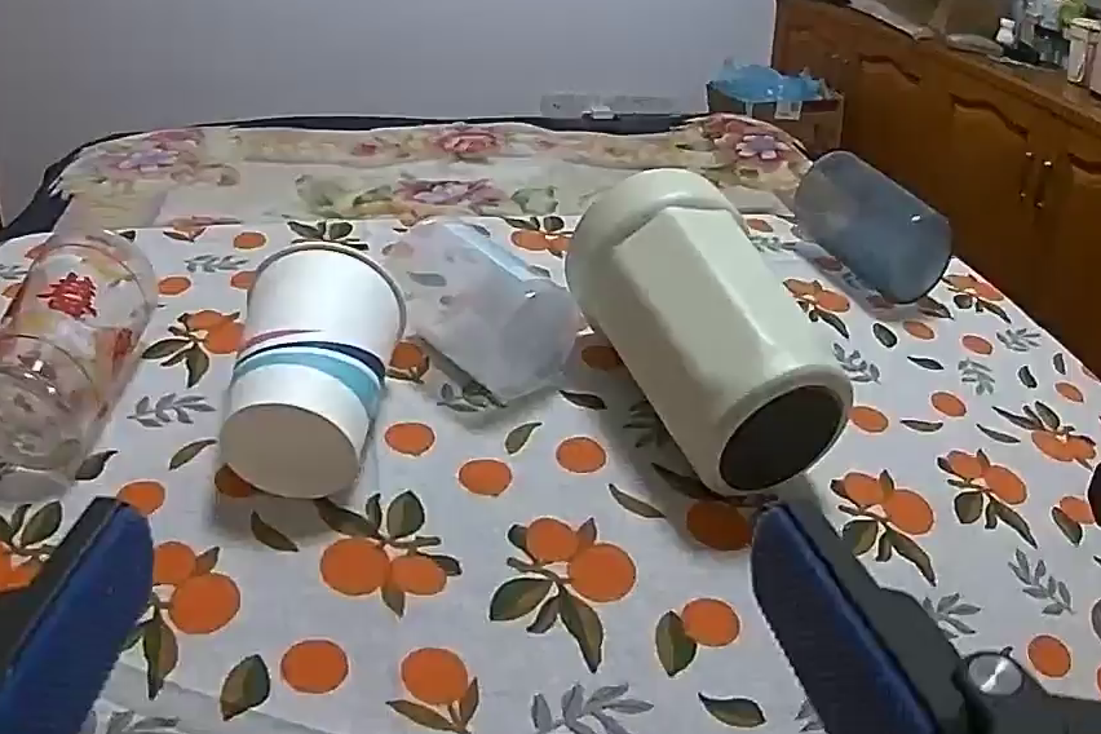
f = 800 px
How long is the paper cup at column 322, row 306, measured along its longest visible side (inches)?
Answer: My estimate is 4.0 inches.
